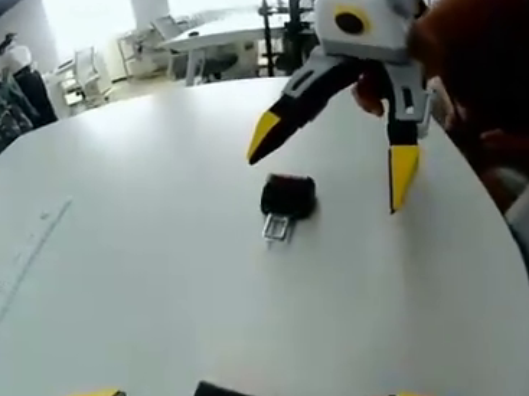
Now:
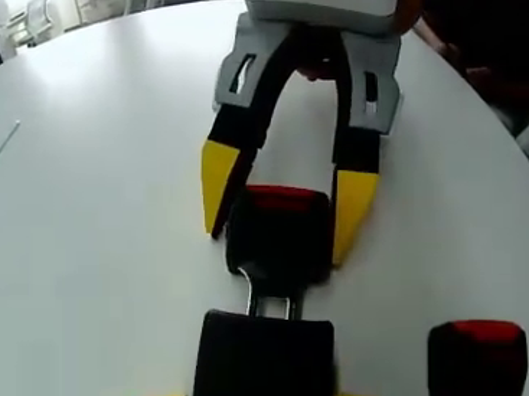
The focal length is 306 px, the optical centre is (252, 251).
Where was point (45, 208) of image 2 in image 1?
[103, 271]
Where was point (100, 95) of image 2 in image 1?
[149, 174]
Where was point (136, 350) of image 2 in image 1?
[163, 383]
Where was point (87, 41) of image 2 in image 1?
[140, 110]
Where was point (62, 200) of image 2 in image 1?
[118, 267]
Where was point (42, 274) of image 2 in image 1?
[100, 322]
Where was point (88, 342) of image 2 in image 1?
[131, 374]
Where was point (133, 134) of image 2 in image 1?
[175, 218]
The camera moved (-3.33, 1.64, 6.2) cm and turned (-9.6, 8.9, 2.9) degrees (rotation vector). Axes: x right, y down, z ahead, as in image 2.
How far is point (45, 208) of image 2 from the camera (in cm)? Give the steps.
Match in image 1: (103, 271)
Lens distortion: too large to triangulate
Depth ≈ 19.0 cm
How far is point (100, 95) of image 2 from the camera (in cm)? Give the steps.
Match in image 1: (149, 174)
Lens distortion: too large to triangulate
Depth ≈ 27.1 cm
